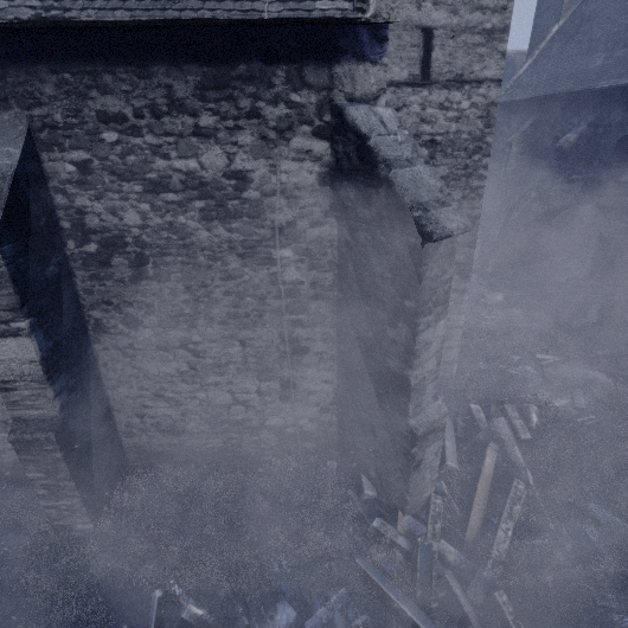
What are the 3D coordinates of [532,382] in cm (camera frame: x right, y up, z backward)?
(520, -161, -902)

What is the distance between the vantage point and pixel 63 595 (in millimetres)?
5264

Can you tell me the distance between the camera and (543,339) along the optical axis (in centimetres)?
1073

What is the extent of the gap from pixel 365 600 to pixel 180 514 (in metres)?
3.19

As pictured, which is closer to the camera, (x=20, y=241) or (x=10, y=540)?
(x=20, y=241)

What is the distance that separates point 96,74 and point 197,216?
1.88m

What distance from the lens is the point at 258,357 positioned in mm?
6034

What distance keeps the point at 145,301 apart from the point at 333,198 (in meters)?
3.10

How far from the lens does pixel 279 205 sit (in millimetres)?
5011

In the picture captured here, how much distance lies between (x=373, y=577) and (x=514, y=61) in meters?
40.7

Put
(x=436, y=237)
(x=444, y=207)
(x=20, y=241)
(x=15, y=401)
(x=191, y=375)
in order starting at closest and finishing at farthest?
(x=436, y=237) < (x=444, y=207) < (x=20, y=241) < (x=15, y=401) < (x=191, y=375)

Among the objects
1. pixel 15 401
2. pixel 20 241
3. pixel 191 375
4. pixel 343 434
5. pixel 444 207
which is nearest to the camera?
pixel 444 207

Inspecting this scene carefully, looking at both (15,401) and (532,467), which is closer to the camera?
(15,401)

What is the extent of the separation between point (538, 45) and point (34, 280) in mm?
28801

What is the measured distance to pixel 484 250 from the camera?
18.3 metres

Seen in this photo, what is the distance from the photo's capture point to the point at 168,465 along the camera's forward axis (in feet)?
22.9

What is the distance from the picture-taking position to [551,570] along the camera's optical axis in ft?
17.3

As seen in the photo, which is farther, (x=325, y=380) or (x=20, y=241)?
(x=325, y=380)

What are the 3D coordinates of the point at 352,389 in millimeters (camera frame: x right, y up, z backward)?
(603, -1168, -5970)

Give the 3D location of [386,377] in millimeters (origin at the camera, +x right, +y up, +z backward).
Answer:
(988, -851, -5158)

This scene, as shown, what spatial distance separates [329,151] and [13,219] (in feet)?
12.3

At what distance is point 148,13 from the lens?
3657mm

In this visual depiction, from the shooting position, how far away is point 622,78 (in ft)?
46.5
